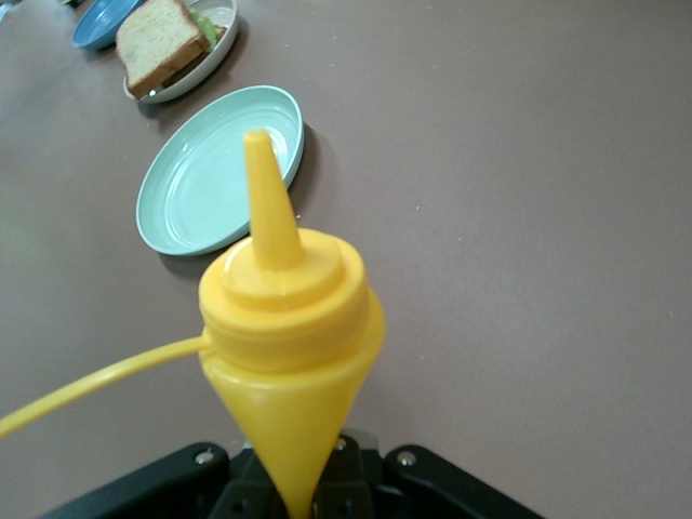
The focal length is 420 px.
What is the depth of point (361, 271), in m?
0.101
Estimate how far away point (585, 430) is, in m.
0.205
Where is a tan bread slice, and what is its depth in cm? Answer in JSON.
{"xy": [159, 38], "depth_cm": 53.6}
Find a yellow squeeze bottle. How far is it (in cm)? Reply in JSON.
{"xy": [294, 332], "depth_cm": 9.0}
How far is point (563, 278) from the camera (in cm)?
24.2
